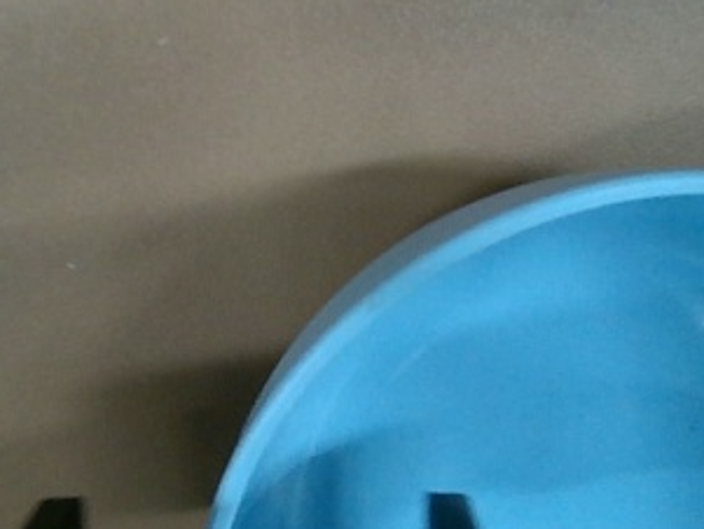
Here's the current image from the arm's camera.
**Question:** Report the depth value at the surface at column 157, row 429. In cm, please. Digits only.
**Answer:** 17.9

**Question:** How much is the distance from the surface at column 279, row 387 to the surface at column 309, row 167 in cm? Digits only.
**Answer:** 5.8

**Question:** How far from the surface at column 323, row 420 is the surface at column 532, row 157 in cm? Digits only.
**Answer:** 6.2

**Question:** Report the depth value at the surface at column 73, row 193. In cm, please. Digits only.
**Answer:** 16.2

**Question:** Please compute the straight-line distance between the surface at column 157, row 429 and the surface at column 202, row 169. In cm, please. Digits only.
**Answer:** 5.3

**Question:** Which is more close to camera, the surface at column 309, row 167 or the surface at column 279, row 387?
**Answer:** surface at column 279, row 387

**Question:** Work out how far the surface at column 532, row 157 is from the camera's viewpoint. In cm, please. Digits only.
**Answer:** 17.2

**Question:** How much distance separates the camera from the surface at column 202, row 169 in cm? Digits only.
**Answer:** 16.4

